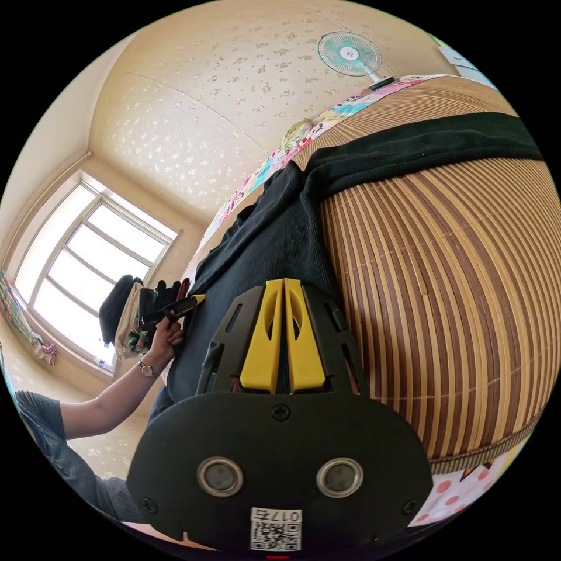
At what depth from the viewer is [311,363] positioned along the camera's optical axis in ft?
0.22

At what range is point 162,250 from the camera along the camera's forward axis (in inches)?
75.98

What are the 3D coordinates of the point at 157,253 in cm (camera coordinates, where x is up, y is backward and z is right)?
(46.9, -189.5, -172.0)

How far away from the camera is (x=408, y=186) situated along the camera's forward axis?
11.7 centimetres

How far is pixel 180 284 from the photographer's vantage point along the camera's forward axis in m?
0.84

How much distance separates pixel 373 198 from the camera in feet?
0.48

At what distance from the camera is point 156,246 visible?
1.91 metres

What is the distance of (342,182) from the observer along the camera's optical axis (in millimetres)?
179

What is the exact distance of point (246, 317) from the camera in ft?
0.29

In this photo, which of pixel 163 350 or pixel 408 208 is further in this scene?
pixel 163 350

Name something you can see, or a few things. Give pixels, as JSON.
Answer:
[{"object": "bright window", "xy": [93, 263]}]

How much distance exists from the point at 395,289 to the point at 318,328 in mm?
63

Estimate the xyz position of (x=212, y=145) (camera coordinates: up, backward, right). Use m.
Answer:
(1.402, -1.179, -0.672)

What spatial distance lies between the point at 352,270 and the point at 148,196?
2822mm

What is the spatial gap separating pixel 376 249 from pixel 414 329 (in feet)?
0.23

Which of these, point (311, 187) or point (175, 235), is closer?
point (311, 187)

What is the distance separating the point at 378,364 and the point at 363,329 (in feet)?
0.09

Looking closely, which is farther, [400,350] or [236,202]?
[236,202]
